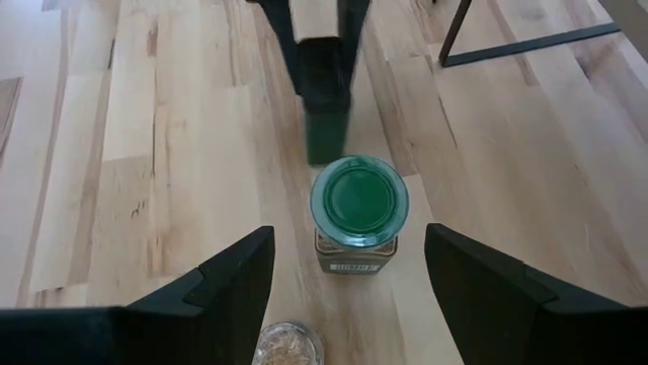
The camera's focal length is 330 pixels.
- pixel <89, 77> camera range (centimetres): 32.5
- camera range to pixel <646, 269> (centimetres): 23.6
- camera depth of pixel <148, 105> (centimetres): 30.9
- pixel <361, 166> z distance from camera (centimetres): 15.7
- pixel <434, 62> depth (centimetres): 31.6
